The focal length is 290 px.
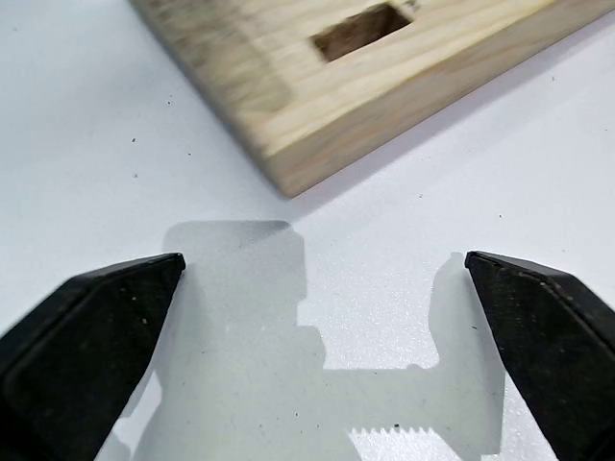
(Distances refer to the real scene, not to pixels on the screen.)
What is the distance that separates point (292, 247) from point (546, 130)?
0.400 feet

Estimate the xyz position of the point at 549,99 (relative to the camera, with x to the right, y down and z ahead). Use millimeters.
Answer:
(106, -67, 133)

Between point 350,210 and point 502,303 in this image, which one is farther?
point 350,210

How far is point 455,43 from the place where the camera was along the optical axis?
0.326 feet

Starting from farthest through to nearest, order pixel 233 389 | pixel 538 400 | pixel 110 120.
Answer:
pixel 110 120 > pixel 233 389 > pixel 538 400

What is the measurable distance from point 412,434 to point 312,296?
0.052 meters

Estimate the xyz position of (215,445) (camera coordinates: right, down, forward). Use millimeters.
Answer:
(-31, 60, 88)

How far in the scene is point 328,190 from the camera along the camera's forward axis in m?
0.118

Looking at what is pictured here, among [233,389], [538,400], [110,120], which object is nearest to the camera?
[538,400]

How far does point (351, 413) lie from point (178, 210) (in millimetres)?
96

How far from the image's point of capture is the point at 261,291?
0.343 feet

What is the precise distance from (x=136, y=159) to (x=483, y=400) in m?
0.157

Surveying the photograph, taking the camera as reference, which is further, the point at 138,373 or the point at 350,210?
the point at 350,210

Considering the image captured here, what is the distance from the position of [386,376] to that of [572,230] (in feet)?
0.299

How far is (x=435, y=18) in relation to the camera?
0.103 m

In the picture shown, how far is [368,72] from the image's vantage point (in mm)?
94

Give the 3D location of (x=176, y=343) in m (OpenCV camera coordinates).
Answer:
(-0.047, 0.033, 0.099)

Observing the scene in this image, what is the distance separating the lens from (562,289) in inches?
2.52

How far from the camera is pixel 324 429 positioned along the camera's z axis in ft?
0.298

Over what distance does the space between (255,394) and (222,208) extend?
68mm

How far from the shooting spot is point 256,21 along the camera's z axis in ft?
0.342

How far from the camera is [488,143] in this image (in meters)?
0.125

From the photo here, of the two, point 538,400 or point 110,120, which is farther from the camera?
point 110,120
